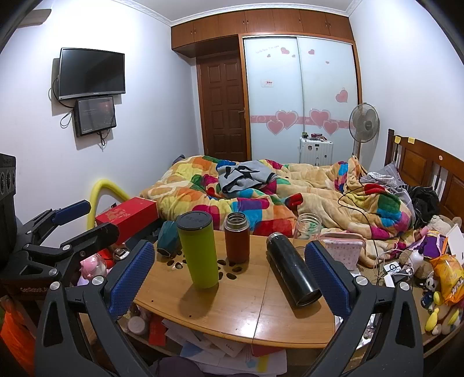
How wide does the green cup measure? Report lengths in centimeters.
6.0 centimeters
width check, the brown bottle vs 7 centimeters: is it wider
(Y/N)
N
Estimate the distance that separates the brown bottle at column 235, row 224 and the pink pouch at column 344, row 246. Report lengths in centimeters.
43.1 centimeters
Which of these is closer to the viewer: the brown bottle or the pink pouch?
The brown bottle
